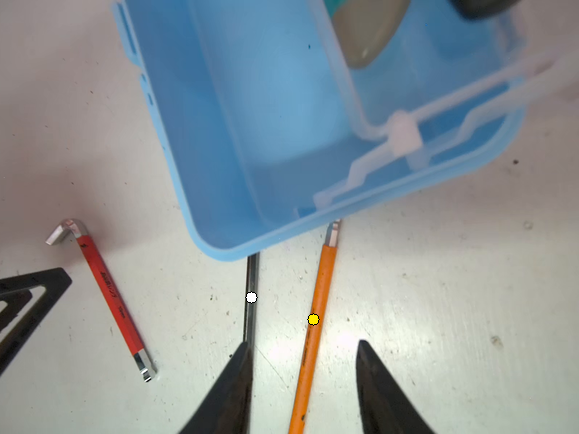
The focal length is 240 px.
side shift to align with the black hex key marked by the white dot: 38 mm to the left
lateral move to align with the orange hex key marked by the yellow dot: 12 mm to the right
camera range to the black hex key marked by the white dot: 199 mm
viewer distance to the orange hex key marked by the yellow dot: 183 mm
